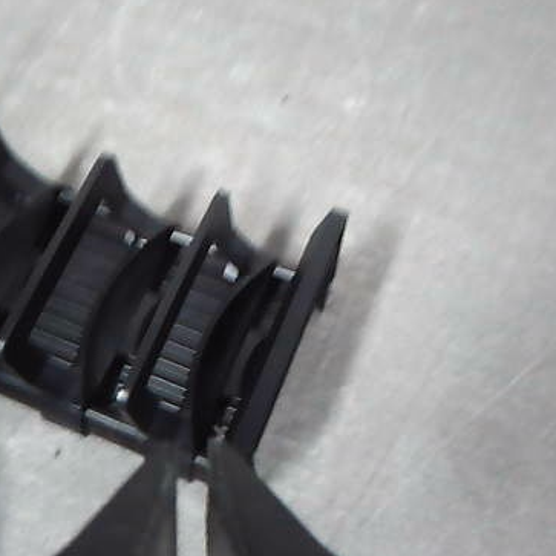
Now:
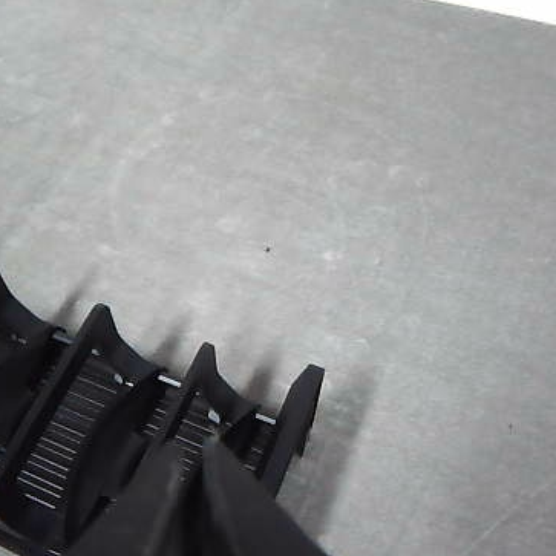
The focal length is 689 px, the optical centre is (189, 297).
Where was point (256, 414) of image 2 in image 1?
[275, 268]
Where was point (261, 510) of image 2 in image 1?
on the gripper
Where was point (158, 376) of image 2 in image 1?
[172, 232]
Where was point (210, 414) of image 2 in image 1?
[227, 269]
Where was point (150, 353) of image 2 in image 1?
[162, 210]
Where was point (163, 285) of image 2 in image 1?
[173, 141]
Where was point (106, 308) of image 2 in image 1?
[111, 161]
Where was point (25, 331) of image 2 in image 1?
[29, 191]
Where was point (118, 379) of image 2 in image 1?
[130, 235]
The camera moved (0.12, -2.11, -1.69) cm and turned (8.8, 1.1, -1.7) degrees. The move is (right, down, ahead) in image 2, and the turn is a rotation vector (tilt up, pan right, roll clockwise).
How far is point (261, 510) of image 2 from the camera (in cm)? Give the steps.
Match in image 1: it moves with the camera, so can't triangulate
Estimated depth ≈ 9.3 cm
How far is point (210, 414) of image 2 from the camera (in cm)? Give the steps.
Match in image 1: (227, 269)
Lens distortion: small
Corrected for the turn = (227, 269) rotated by (-8.8, -1.1, 1.7) degrees = (213, 376)
Disparity in y = 376 - 414 = -38 px
Pixels from centre = 376 - 297 = 79 px
Depth = (focal length · move down - pixels from centre · move ahead) / disparity = (689 · (-2.11) - 79 · (-1.69)) / (-38) = (-1453.79 - (-133.51)) / (-38) = -1320.28 / (-38) = 34.7 cm
